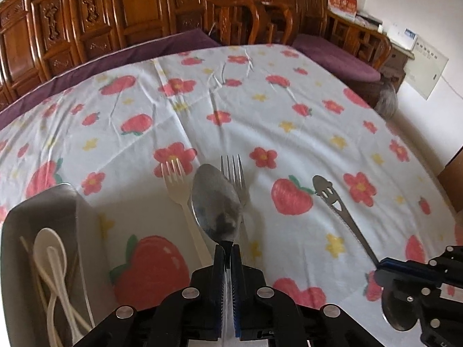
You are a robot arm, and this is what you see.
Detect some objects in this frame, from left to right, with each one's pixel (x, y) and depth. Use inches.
1. metal fork: [178, 188]; 9.0 in
2. metal fork: [234, 174]; 9.5 in
3. purple seat cushion: [340, 63]; 27.1 in

